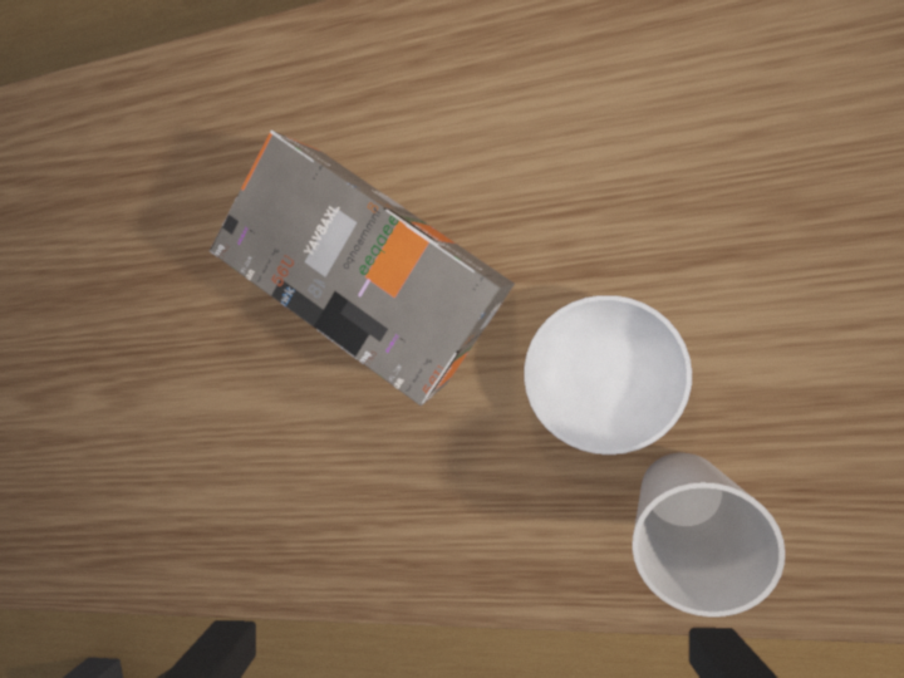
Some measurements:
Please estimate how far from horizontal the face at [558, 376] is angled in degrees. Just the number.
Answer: 27
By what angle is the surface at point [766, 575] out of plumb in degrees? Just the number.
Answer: 9
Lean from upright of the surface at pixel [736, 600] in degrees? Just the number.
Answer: 9
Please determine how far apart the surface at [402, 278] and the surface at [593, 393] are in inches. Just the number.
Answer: 7.1
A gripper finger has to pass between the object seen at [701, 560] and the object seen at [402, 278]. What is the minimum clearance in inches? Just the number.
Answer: 6.3
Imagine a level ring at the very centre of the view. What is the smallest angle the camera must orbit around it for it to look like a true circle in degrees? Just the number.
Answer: 16
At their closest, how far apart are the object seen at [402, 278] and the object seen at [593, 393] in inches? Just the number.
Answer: 1.5
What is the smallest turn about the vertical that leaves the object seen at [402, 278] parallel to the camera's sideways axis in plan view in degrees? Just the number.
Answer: 34
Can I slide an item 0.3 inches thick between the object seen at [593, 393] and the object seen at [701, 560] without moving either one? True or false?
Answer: true
